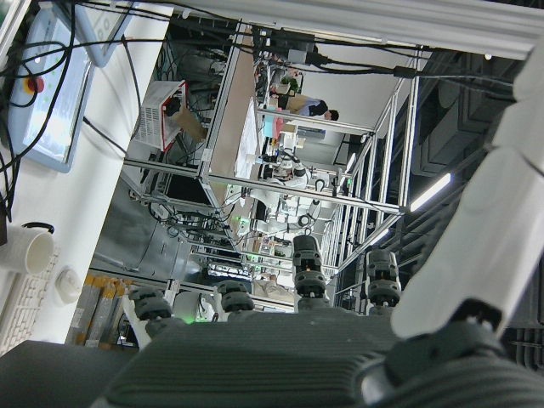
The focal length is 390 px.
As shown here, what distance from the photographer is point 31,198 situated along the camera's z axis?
0.779 m

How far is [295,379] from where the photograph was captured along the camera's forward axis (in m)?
0.082

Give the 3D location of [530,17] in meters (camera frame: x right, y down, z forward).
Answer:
(0.323, -0.238, 0.491)

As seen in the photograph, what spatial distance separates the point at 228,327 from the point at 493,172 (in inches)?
2.89

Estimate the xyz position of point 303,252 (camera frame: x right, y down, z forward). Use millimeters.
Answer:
(17, 27, 231)

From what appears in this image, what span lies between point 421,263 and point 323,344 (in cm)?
3.2

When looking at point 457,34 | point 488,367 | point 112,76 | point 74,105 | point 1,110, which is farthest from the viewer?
point 112,76

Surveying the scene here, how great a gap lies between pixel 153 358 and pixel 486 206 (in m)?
0.082

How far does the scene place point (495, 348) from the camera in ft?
0.255

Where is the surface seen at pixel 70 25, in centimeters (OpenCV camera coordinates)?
(-37.8, -33.8, 73.3)

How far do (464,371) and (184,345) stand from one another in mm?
59

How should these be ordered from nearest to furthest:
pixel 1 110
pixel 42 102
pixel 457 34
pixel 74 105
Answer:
pixel 457 34 < pixel 1 110 < pixel 42 102 < pixel 74 105

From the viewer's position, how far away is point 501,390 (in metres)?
0.072

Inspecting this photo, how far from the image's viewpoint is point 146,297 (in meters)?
0.198

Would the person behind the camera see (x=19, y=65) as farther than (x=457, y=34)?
Yes

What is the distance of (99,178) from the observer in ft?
3.470

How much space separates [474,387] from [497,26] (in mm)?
551

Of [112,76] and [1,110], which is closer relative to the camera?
[1,110]

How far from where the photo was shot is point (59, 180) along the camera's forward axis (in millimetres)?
862

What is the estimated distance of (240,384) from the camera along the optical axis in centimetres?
8.2

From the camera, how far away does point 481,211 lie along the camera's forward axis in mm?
89

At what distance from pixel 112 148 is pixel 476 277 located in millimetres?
1147

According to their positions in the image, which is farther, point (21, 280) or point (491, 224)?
point (21, 280)
